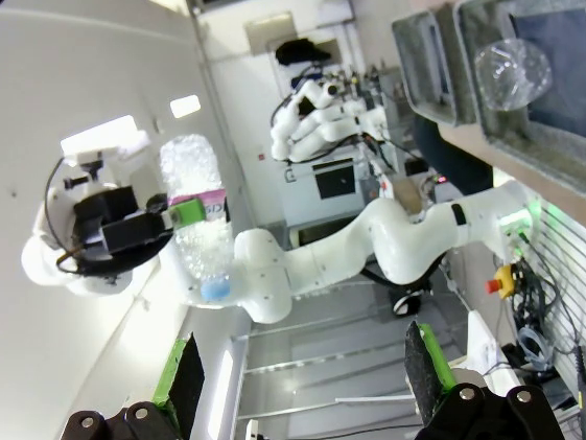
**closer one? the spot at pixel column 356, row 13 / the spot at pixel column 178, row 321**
The spot at pixel column 178, row 321 is closest.

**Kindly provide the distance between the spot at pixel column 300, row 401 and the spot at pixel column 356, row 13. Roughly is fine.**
Approximately 5.0 m.

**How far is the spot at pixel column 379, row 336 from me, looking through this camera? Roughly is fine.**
Depth: 3.9 m.

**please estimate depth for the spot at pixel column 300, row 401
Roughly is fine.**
It's about 3.5 m away.

